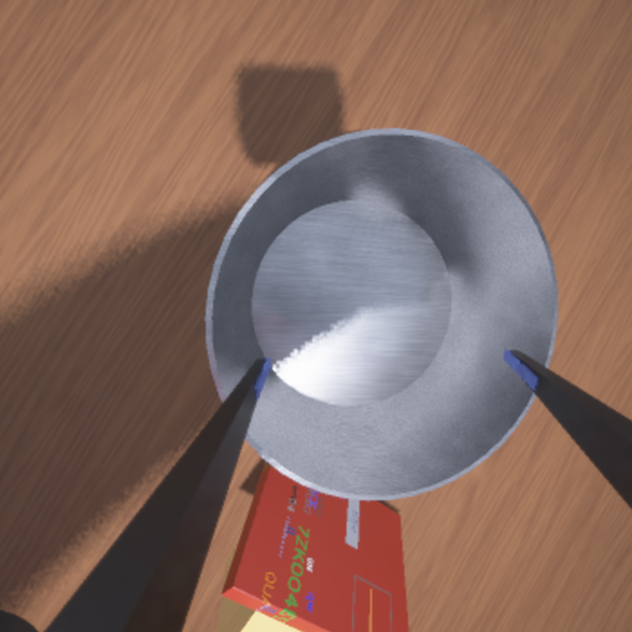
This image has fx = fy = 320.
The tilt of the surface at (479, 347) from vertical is 10 deg.
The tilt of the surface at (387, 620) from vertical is 28 deg.
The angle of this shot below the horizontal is 79 deg.
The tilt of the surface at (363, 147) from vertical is 6 deg.
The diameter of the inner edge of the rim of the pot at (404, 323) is 17.7 centimetres.
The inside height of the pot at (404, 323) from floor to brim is 8.1 centimetres.
